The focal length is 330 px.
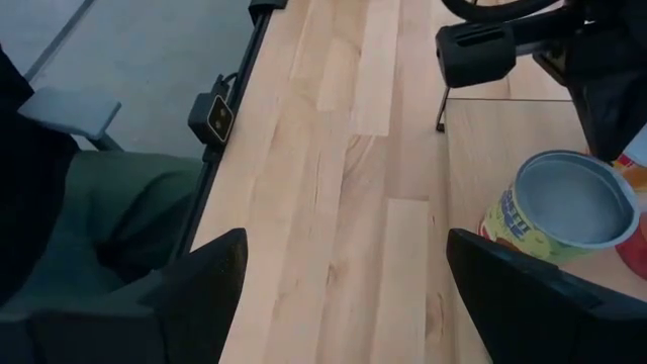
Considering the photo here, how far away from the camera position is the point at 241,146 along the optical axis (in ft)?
1.303

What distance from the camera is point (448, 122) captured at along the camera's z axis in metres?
0.323

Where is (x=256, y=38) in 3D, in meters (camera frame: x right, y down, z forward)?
(-0.096, -0.215, 0.486)

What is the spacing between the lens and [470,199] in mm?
285

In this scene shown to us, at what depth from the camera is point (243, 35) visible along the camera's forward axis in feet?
5.693

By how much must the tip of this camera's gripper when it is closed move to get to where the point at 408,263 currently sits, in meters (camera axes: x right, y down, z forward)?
(0.073, 0.056, 0.201)

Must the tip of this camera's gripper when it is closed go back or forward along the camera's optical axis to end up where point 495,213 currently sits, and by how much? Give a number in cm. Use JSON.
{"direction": "forward", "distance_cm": 11.5}

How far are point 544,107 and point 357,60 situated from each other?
0.228 m

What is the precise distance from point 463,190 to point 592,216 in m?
0.106

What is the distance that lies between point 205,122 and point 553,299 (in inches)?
13.78

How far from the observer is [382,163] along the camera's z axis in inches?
14.28

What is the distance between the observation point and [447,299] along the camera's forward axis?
0.291 metres

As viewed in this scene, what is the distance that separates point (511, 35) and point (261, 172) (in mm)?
276

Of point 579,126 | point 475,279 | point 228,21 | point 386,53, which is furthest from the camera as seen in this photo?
point 228,21

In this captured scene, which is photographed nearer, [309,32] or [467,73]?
[467,73]

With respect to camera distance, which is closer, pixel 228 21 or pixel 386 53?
pixel 386 53

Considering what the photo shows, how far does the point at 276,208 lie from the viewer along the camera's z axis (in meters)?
0.352

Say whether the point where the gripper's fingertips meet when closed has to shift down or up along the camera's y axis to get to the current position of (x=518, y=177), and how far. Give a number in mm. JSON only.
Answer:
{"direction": "up", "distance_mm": 23}

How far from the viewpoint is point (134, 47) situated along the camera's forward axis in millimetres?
1815

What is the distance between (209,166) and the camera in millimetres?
389

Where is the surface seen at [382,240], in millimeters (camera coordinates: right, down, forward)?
(61, 55, 323)

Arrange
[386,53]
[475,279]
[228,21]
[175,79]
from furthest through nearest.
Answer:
1. [228,21]
2. [175,79]
3. [386,53]
4. [475,279]

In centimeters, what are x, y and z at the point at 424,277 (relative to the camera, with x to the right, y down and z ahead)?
(9.5, 8.6, 30.2)

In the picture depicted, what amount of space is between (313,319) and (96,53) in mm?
2160

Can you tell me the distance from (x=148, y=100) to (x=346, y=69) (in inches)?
58.16

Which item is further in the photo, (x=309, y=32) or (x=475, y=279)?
(x=309, y=32)

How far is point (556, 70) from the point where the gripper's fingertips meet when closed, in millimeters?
160
